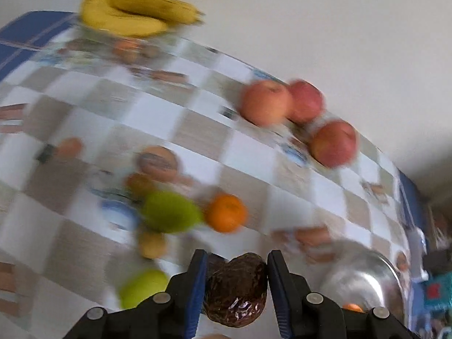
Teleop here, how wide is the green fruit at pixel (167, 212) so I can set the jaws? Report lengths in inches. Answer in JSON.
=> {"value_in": 1.4}
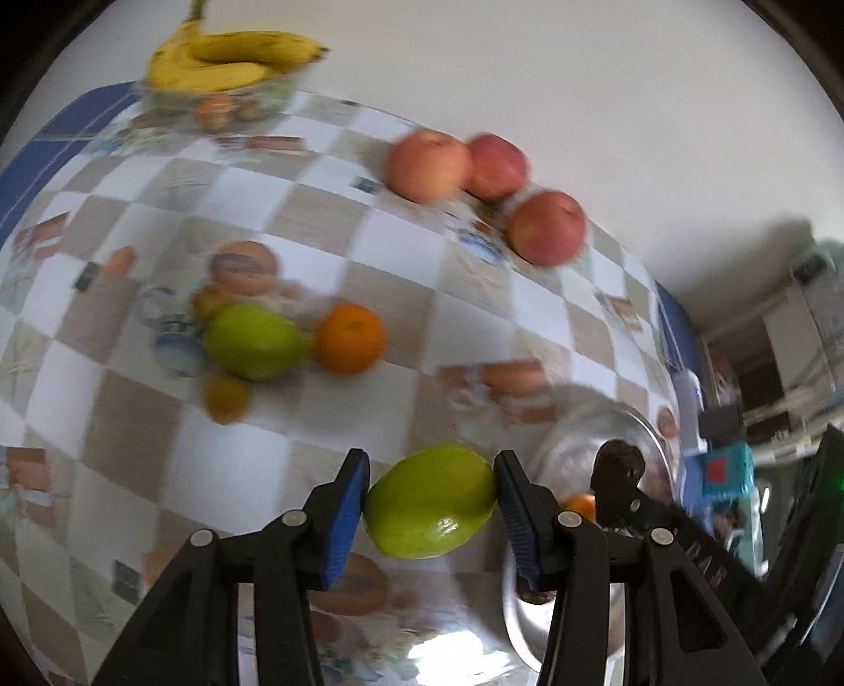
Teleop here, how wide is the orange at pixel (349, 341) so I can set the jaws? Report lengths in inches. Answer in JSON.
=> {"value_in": 1.6}
